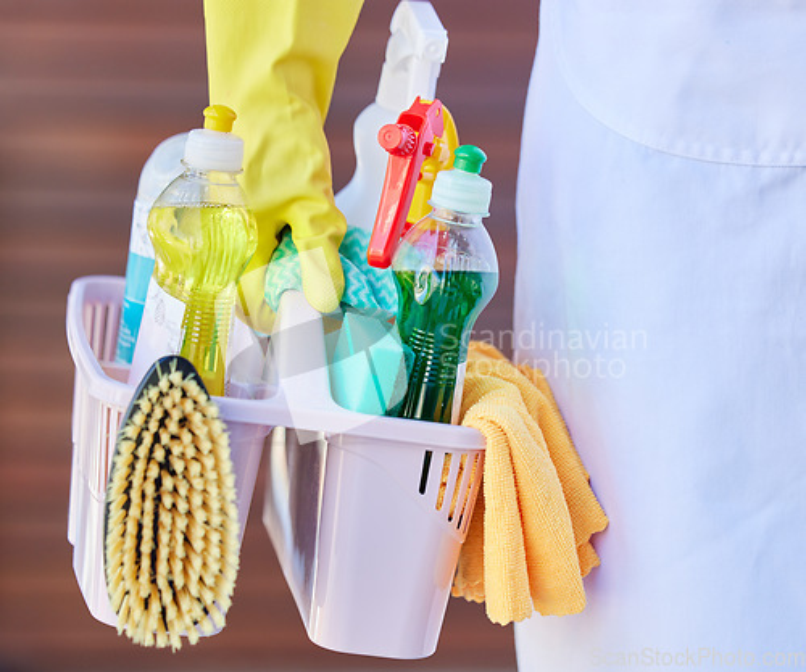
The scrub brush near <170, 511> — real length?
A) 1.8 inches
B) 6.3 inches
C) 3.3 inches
B
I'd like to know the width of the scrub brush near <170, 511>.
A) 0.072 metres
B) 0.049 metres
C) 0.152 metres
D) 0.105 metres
A
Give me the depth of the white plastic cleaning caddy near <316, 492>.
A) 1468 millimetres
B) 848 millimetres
B
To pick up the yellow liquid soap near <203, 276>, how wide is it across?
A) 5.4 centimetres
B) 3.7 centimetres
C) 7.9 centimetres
A
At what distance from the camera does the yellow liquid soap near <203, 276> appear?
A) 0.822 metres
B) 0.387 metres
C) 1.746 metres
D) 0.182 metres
A
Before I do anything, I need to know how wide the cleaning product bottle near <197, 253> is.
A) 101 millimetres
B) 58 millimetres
B
